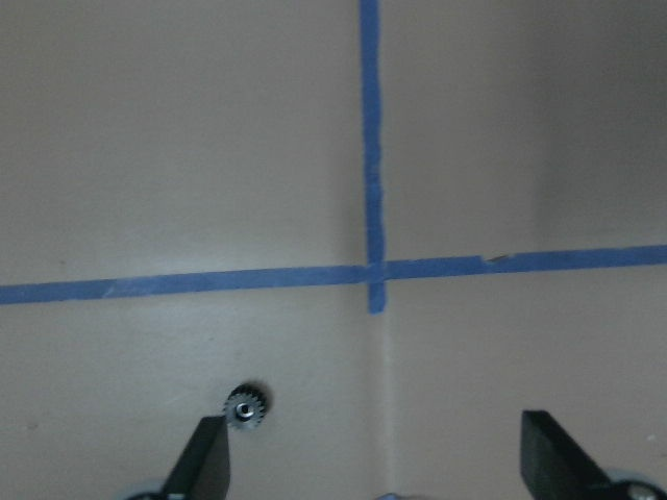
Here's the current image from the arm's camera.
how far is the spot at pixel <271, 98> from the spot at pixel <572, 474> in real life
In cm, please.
20.3

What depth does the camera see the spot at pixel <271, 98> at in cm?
24.3

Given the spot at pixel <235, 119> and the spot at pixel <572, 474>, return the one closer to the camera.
spot at pixel <572, 474>

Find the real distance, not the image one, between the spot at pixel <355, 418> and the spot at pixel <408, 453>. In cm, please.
3.5

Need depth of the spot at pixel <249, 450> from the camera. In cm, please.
26.4

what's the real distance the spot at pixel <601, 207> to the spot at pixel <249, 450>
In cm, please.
22.5

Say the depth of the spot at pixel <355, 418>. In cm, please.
26.1

